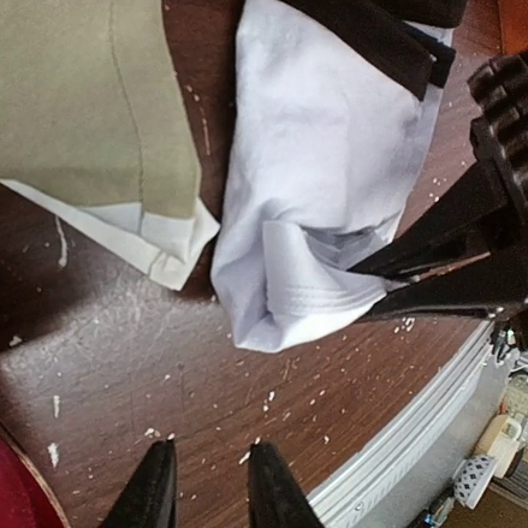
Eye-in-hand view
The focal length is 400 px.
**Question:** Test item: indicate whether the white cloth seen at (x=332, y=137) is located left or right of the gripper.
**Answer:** Right.

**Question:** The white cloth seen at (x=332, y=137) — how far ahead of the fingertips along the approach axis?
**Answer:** 0.088 meters.

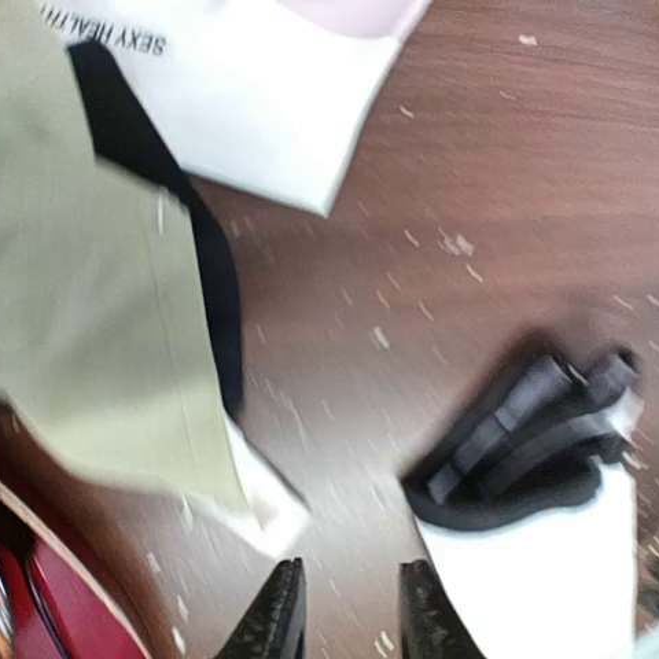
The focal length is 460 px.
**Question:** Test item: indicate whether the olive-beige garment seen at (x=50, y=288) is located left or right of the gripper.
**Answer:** Left.

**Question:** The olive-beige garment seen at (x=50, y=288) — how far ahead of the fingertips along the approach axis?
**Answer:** 0.049 meters.

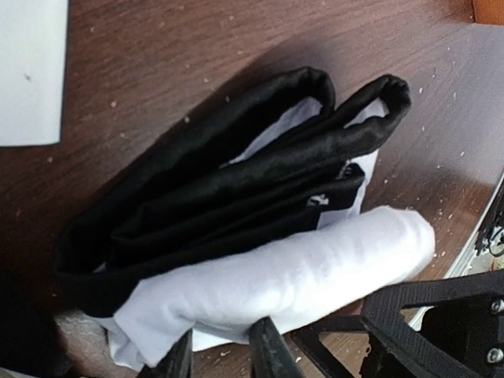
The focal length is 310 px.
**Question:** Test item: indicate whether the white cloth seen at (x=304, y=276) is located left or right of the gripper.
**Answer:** Right.

